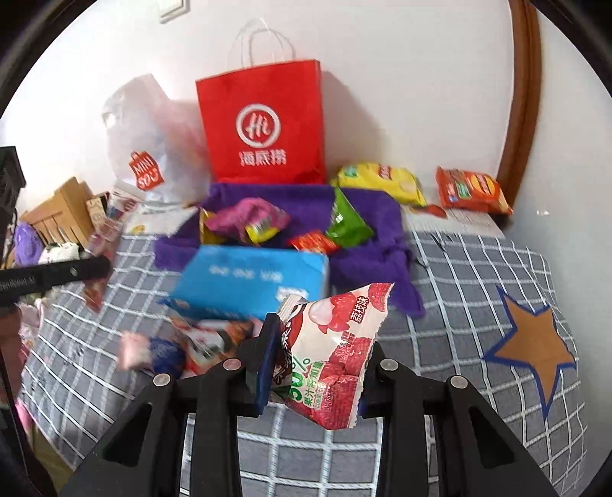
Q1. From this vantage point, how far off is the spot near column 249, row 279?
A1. 8.7 inches

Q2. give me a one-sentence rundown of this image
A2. A black gripper holds up a packet over a grey checked surface, with assorted packets, bags and a blue box behind it against a pale wall.

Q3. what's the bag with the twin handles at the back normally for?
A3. It's normally used to carry shopping or gifts.

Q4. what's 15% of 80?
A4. It's 12

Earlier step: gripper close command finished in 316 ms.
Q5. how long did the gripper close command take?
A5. The gripper close command took 316 ms.

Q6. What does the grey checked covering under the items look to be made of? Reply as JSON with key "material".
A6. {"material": "fabric"}

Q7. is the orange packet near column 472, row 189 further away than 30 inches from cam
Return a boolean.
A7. false

